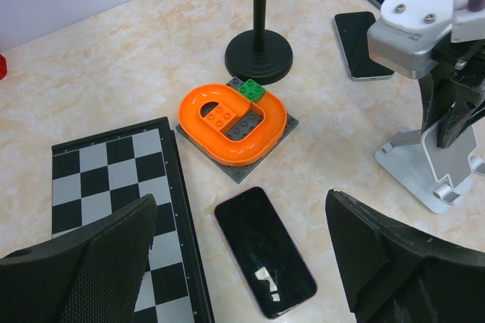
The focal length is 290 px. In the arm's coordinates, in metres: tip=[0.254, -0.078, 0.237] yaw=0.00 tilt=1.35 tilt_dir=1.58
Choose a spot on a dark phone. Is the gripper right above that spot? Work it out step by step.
Dark phone: at (274, 269)
Spot straight below the gripper: (256, 263)
Offset right in the picture ≈ 0.021 m
Offset up in the picture ≈ -0.007 m
Picture right, in the arm's axes = (cos(yaw), sin(yaw)) = (cos(0.00), sin(0.00)) = (1.000, 0.000)
Picture up, in the arm's axes = (-sin(yaw), cos(yaw)) = (0.000, 1.000)
Move = offset right · picture right + offset up · picture up = 0.021 · (1.000, 0.000) + (-0.007) · (0.000, 1.000) = (0.021, -0.007) m
New position = tip + move = (0.254, -0.078) + (0.021, -0.007) = (0.275, -0.085) m
Length of the move = √(0.021² + (-0.007)²) = 0.022 m
Lined up (within 0.02 m)? 0.022 ≥ 0.02, so no
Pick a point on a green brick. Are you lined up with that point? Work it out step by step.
Green brick: at (250, 90)
Spot straight below the gripper: (256, 263)
Offset right in the picture ≈ -0.002 m
Offset up in the picture ≈ 0.236 m
Picture right, in the arm's axes = (cos(yaw), sin(yaw)) = (cos(0.00), sin(0.00)) = (1.000, 0.000)
Picture up, in the arm's axes = (-sin(yaw), cos(yaw)) = (0.000, 1.000)
Move = offset right · picture right + offset up · picture up = -0.002 · (1.000, 0.000) + 0.236 · (0.000, 1.000) = (-0.002, 0.236) m
New position = tip + move = (0.254, -0.078) + (-0.002, 0.236) = (0.252, 0.158) m
Length of the move = √((-0.002)² + 0.236²) = 0.236 m
Lined up (within 0.02 m)? 0.236 ≥ 0.02, so no
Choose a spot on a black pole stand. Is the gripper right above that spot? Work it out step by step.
Black pole stand: at (258, 57)
Spot straight below the gripper: (256, 263)
Offset right in the picture ≈ 0.010 m
Offset up in the picture ≈ 0.312 m
Picture right, in the arm's axes = (cos(yaw), sin(yaw)) = (cos(0.00), sin(0.00)) = (1.000, 0.000)
Picture up, in the arm's axes = (-sin(yaw), cos(yaw)) = (0.000, 1.000)
Move = offset right · picture right + offset up · picture up = 0.010 · (1.000, 0.000) + 0.312 · (0.000, 1.000) = (0.010, 0.312) m
New position = tip + move = (0.254, -0.078) + (0.010, 0.312) = (0.264, 0.234) m
Length of the move = √(0.010² + 0.312²) = 0.312 m
Lined up (within 0.02 m)? 0.312 ≥ 0.02, so no
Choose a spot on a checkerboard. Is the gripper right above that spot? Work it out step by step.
Checkerboard: at (117, 165)
Spot straight below the gripper: (256, 263)
Offset right in the picture ≈ -0.173 m
Offset up in the picture ≈ 0.115 m
Picture right, in the arm's axes = (cos(yaw), sin(yaw)) = (cos(0.00), sin(0.00)) = (1.000, 0.000)
Picture up, in the arm's axes = (-sin(yaw), cos(yaw)) = (0.000, 1.000)
Move = offset right · picture right + offset up · picture up = -0.173 · (1.000, 0.000) + 0.115 · (0.000, 1.000) = (-0.173, 0.115) m
New position = tip + move = (0.254, -0.078) + (-0.173, 0.115) = (0.081, 0.037) m
Length of the move = √((-0.173)² + 0.115²) = 0.208 m
Lined up (within 0.02 m)? 0.208 ≥ 0.02, so no
